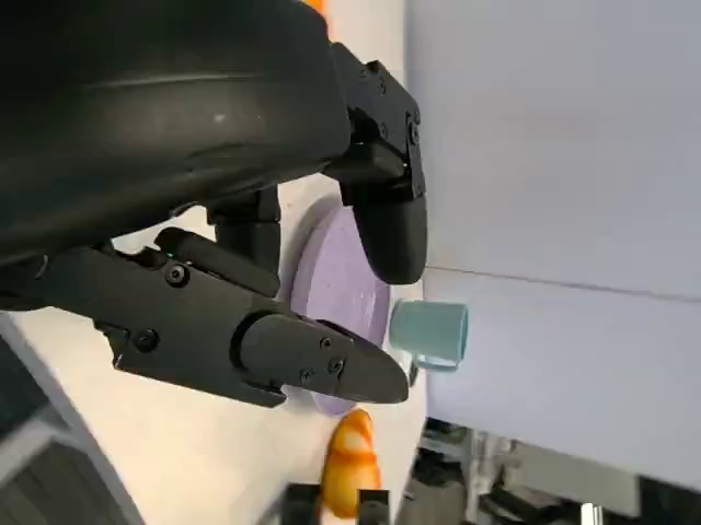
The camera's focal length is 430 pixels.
[request] For this image, is the camera closer to the spot at x=234, y=382 or not, when compared with the spot at x=607, y=429?
[reply] yep
[request] please estimate depth for the spot at x=493, y=323
[reply] 27.9 in
[request] farther from camera: the spot at x=628, y=350 or the spot at x=623, y=28?
[reply] the spot at x=628, y=350
[request] I need to know which of the spot at x=395, y=417 and the spot at x=639, y=106 is farther from the camera.
[reply] the spot at x=395, y=417
